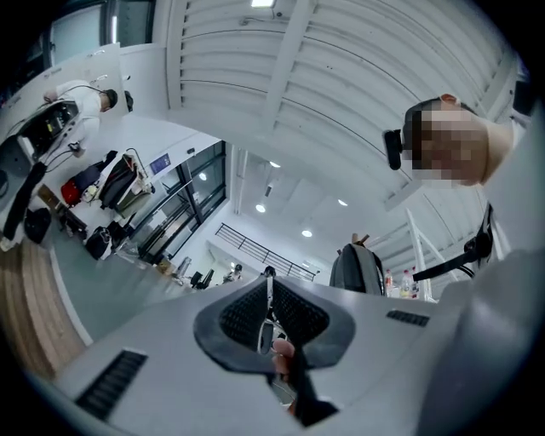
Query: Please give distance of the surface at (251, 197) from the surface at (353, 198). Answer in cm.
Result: 590.0 centimetres.
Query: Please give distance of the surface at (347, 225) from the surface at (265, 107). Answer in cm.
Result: 532.8 centimetres.
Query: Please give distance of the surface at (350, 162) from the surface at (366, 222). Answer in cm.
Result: 95.4 centimetres.
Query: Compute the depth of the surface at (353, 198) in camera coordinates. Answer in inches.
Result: 60.0 inches.
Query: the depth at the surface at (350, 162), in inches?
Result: 56.0 inches.
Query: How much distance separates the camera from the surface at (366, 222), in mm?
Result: 1711 millimetres.
